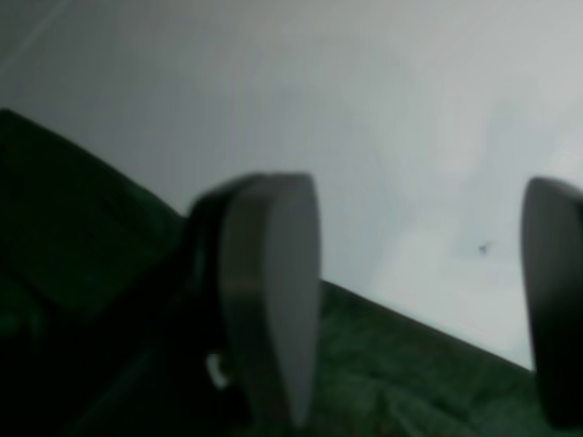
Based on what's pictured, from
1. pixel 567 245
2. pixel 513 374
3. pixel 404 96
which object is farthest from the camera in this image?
pixel 404 96

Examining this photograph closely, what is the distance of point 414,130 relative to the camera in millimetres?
295

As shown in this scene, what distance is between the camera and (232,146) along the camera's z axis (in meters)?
0.338

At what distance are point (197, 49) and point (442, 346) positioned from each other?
24.8 cm

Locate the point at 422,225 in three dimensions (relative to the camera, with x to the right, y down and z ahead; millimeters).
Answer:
(62, 3, 268)

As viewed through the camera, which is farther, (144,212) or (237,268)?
(144,212)

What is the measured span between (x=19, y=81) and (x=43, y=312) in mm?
188

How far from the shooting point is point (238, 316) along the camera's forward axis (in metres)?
0.085

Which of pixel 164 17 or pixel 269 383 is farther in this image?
pixel 164 17

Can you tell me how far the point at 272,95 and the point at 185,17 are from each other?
10.1 cm

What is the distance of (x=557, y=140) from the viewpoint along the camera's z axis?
0.856ft

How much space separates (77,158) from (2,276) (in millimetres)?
75

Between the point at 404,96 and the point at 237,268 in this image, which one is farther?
the point at 404,96

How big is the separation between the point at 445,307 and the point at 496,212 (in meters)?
0.051

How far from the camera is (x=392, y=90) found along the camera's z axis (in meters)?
0.313

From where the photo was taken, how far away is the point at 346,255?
0.908ft

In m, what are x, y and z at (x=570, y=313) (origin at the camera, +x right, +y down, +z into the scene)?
(0.042, 0.014, 0.082)

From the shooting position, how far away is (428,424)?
0.214 m

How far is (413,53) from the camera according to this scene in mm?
319

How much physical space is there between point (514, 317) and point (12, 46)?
0.398 meters

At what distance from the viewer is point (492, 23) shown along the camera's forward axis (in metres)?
0.308

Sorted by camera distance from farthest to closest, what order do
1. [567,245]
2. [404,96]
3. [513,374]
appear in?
1. [404,96]
2. [513,374]
3. [567,245]

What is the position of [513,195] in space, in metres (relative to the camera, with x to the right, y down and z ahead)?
(0.102, -0.011, 0.257)
